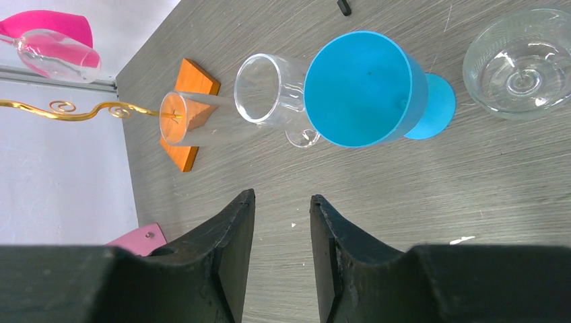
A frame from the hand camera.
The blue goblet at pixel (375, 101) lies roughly 17.7 cm from the fingertips.
